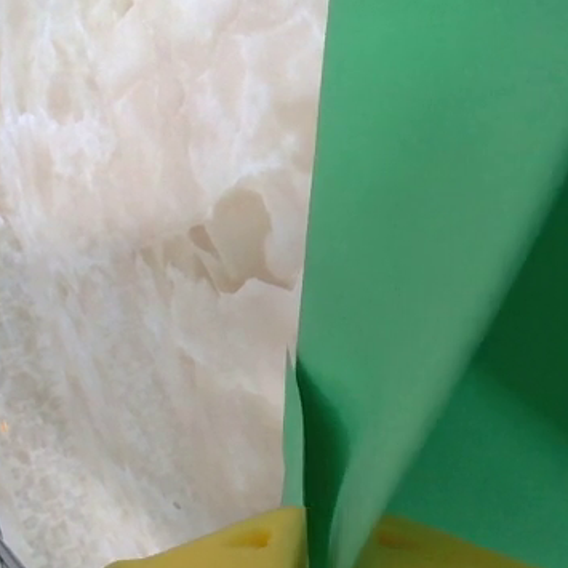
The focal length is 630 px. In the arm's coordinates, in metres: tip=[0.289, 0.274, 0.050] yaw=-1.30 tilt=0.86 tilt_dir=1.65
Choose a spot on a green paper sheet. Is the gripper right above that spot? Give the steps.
Green paper sheet: at (565, 348)
Where the gripper would land: (472, 449)
Gap right in the image: about 0.014 m
Gap up in the image: about 0.024 m
Image right, in the arm's axes = (cos(yaw), sin(yaw)) = (cos(-1.30), sin(-1.30)) = (0.267, -0.964)
Image up, in the arm's axes = (-sin(yaw), cos(yaw)) = (0.964, 0.267)
Move = gap right * image right + gap up * image up = 0.014 * (0.267, -0.964) + 0.024 * (0.964, 0.267) = (0.027, -0.007) m
Target = tip + move = (0.289, 0.274) + (0.027, -0.007) = (0.316, 0.267) m
Distance to move = sqrt(0.027^2 + (-0.007)^2) = 0.028 m
Lined up (within 0.02 m)? 0.028 >= 0.02, so no
